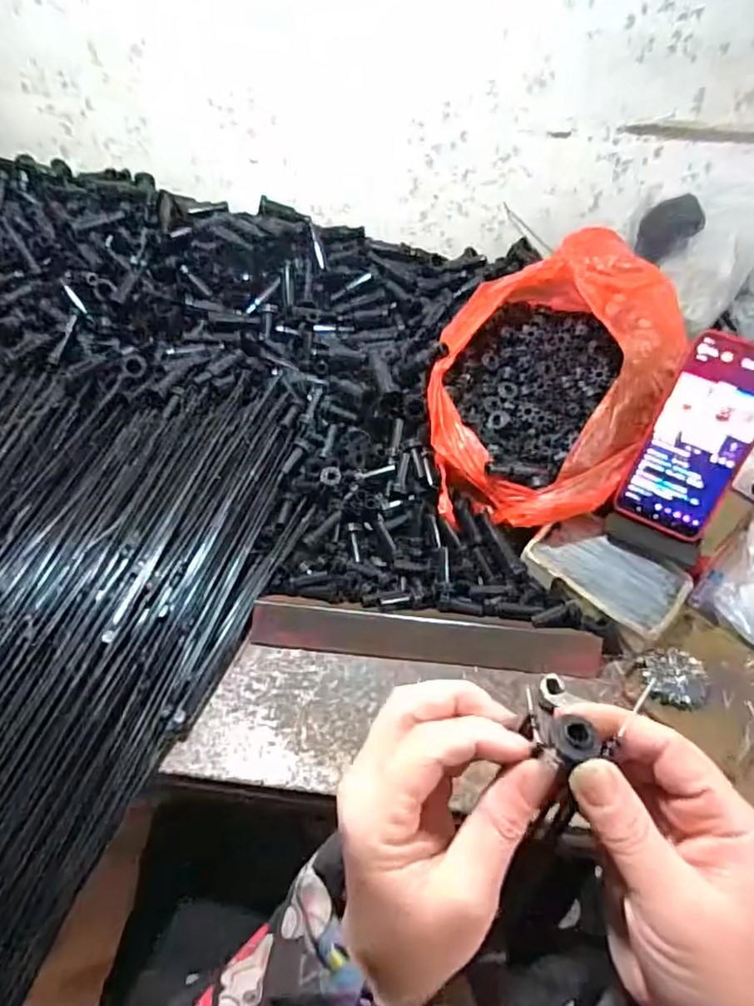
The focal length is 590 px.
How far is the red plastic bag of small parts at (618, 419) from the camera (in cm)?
56.1
